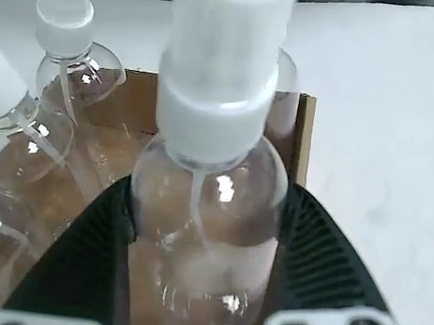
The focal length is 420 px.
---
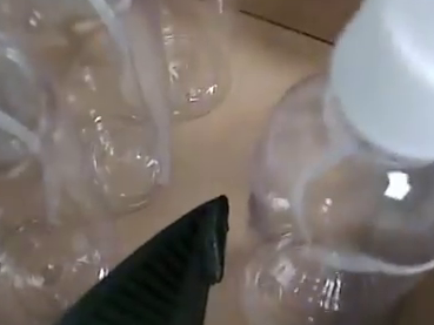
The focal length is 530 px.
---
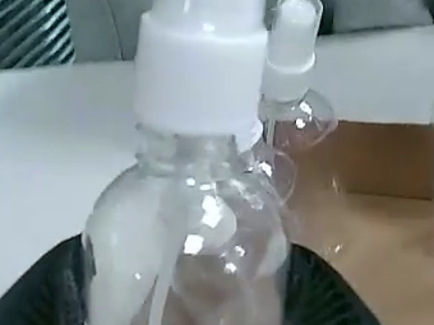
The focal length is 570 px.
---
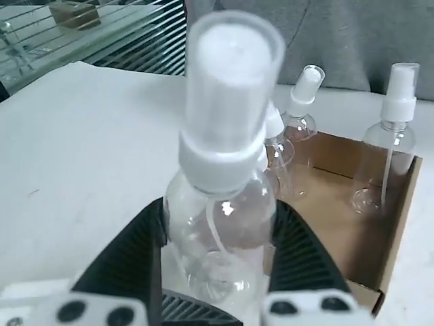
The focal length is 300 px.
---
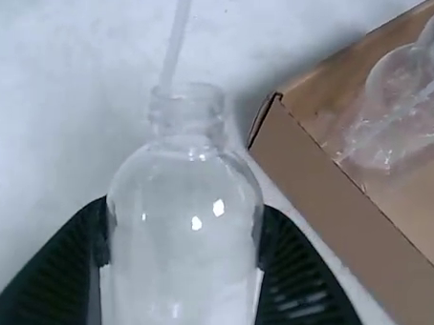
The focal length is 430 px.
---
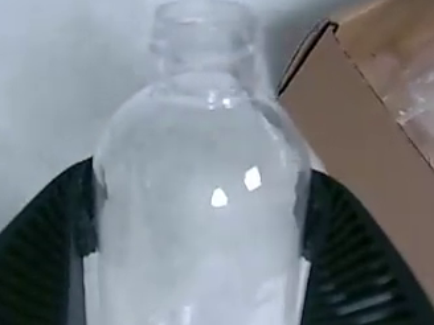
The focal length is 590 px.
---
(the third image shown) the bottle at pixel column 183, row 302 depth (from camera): 4.6 inches
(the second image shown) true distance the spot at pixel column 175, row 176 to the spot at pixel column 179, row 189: 0.2 inches
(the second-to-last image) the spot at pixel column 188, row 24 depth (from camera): 11.6 inches
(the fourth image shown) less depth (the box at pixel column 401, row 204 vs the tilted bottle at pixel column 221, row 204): the tilted bottle
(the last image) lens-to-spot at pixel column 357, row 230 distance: 4.5 inches
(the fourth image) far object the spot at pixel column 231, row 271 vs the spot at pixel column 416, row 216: the spot at pixel column 416, row 216
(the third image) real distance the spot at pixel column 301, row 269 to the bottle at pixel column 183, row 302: 1.0 inches
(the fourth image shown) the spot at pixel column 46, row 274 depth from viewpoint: 12.3 inches
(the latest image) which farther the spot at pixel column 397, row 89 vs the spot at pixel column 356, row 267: the spot at pixel column 397, row 89
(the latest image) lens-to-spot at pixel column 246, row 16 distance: 10.4 inches
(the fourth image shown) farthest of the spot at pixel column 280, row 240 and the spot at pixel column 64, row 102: the spot at pixel column 64, row 102
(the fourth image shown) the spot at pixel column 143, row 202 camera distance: 14.4 inches
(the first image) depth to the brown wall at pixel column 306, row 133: 8.2 inches
